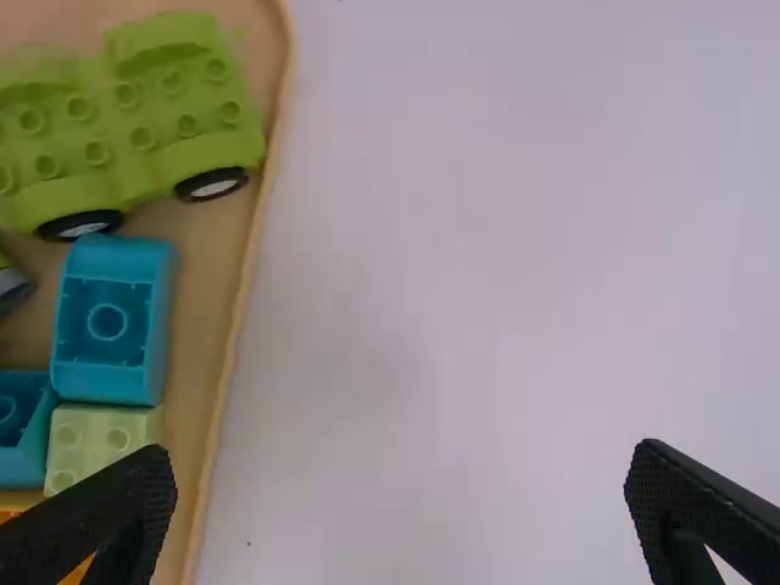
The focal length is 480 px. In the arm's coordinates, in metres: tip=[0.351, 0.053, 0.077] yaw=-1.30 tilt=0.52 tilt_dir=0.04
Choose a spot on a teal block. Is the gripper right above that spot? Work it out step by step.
Teal block: pixel (107, 319)
Where the gripper would land: (369, 390)
Error right in the image ≈ -0.093 m
Error up in the image ≈ 0.031 m
Image right, in the arm's axes = (cos(yaw), sin(yaw)) = (cos(-1.30), sin(-1.30)) = (0.267, -0.964)
Image up, in the arm's axes = (-sin(yaw), cos(yaw)) = (0.964, 0.267)
Move = error right × image right + error up × image up = -0.093 × (0.267, -0.964) + 0.031 × (0.964, 0.267) = (0.005, 0.098) m
Goal = tip + move = (0.351, 0.053) + (0.005, 0.098) = (0.356, 0.151) m
Distance to move = √(0.005² + 0.098²) = 0.098 m
Lined up (within 0.02 m)? 0.098 ≥ 0.02, so no
